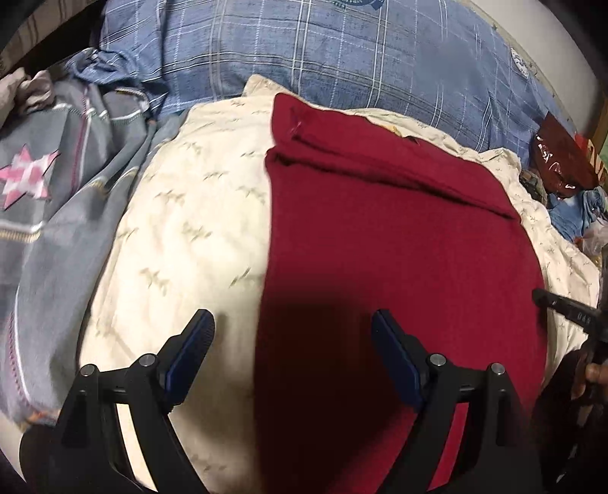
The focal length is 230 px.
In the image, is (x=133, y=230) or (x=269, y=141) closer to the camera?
(x=133, y=230)

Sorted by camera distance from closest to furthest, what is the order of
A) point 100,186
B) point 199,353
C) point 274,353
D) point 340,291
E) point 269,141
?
point 199,353
point 274,353
point 340,291
point 100,186
point 269,141

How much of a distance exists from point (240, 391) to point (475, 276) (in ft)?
0.646

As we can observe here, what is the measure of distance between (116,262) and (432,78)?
58.6 cm

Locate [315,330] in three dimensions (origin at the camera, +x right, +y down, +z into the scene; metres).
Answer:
(0.012, 0.045, 0.124)

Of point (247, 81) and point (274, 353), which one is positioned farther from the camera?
point (247, 81)

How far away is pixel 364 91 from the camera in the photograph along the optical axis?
34.7 cm

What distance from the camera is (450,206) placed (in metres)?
0.209

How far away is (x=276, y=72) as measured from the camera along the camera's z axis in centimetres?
31.9

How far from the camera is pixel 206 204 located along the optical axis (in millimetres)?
173

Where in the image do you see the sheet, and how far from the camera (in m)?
(182,236), 0.152 m

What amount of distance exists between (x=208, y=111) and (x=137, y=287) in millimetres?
313

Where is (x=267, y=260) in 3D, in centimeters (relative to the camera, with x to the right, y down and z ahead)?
(-1.6, 0.8, 15.1)

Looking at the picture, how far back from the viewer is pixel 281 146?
20.4cm

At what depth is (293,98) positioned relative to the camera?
0.839 ft

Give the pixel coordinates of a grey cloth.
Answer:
[49, 213]

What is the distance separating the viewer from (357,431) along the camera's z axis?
9.1 centimetres

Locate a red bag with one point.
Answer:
[562,163]

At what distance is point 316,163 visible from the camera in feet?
0.656
